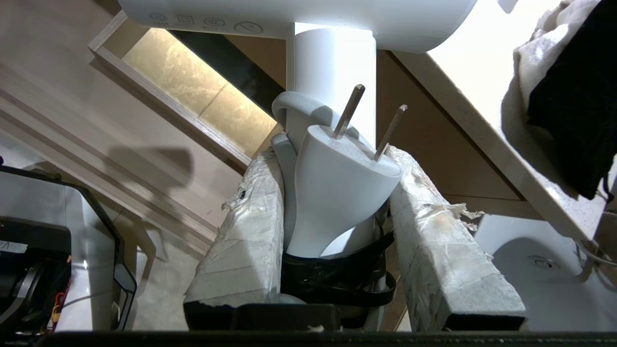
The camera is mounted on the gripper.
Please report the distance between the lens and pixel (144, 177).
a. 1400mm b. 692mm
b

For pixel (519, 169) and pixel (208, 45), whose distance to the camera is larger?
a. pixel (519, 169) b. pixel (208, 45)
b

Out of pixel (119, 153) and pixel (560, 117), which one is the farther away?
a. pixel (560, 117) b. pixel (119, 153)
b

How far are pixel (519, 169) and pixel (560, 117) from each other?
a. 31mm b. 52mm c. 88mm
c

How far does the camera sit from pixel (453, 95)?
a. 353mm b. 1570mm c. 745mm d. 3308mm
a

